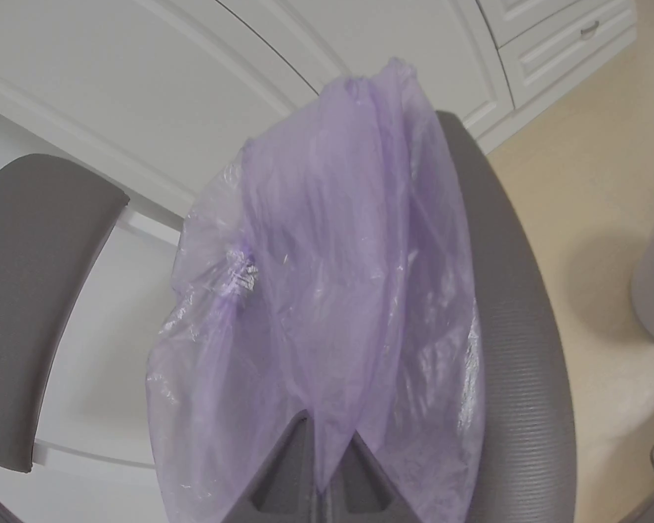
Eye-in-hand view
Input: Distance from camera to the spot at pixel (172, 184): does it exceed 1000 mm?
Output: Nope.
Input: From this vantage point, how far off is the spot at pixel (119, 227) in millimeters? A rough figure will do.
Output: It's 316 mm away.
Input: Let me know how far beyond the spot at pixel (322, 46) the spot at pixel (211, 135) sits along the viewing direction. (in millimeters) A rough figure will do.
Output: Just about 61 mm.
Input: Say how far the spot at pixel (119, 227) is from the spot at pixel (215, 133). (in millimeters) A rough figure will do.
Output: Around 255 mm, point to point.
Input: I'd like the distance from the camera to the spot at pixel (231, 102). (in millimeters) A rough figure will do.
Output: It's about 418 mm away.
